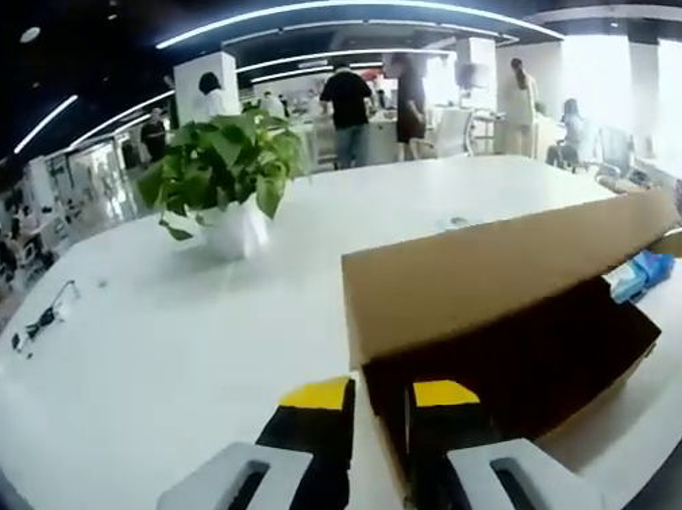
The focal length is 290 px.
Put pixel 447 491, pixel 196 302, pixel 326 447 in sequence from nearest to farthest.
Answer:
pixel 447 491 → pixel 326 447 → pixel 196 302

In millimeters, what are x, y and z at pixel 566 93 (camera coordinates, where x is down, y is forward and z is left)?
(-2926, 3257, -3890)

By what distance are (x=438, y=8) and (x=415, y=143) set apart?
10.381 feet

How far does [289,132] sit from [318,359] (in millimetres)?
475

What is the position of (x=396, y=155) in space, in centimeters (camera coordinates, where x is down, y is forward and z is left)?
(-109.4, 296.4, -59.0)

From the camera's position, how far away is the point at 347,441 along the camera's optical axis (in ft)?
0.238

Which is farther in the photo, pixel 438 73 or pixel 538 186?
pixel 438 73

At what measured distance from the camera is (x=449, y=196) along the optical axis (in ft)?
2.374

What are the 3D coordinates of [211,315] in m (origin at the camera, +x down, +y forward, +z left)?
(0.098, 0.432, 0.217)

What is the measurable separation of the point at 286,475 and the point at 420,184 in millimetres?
868

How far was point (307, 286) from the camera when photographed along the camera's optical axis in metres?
0.464

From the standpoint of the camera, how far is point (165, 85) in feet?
13.384

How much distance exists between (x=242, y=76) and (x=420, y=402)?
6912mm

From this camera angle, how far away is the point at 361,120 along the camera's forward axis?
266.6 cm

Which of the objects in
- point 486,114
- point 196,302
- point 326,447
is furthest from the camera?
point 486,114

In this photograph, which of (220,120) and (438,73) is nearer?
(220,120)

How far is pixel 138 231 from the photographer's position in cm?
90.5

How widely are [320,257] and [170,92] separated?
5865mm

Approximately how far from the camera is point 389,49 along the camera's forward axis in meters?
4.955

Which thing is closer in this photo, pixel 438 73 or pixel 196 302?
pixel 196 302

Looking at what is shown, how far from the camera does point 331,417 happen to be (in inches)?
3.20

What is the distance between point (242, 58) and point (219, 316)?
6.294 m

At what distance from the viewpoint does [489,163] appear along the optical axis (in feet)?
3.254
